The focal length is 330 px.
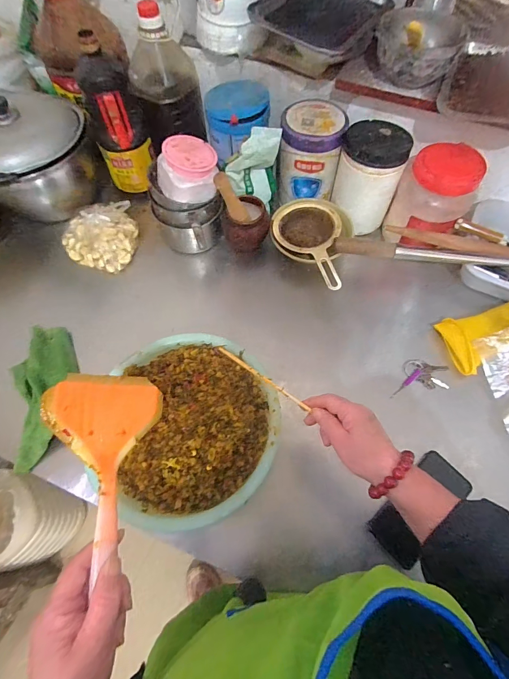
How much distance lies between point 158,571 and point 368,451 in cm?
108.7

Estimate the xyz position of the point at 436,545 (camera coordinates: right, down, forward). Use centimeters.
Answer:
(19.3, 21.9, 34.1)

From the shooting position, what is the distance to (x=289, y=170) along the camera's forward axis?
70.0 centimetres

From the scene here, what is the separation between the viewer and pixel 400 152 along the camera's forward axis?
617 millimetres

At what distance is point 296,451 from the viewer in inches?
21.49

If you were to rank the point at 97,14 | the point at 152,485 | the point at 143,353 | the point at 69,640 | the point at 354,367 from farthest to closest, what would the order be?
the point at 97,14 > the point at 354,367 > the point at 143,353 > the point at 152,485 > the point at 69,640

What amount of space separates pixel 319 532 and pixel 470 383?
0.370 metres

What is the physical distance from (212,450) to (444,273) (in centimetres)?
62.4

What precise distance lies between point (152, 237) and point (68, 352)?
0.317m

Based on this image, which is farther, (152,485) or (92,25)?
(92,25)

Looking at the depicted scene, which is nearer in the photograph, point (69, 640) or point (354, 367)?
point (69, 640)

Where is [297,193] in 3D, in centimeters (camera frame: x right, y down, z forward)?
(9.3, -31.6, 73.5)

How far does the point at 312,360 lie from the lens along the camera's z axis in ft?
2.107

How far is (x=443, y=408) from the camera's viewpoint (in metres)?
0.575

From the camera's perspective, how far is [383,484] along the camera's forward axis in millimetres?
335

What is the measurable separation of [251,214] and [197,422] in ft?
1.471

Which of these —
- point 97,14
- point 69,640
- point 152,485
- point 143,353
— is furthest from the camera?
point 97,14

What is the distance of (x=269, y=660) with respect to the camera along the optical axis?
0.229 m

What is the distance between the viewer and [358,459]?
352mm

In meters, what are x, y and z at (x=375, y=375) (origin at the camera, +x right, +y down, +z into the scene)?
(0.225, 0.069, 0.614)

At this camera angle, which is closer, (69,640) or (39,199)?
(69,640)

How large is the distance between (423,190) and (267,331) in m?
0.391

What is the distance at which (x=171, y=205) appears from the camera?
651 mm
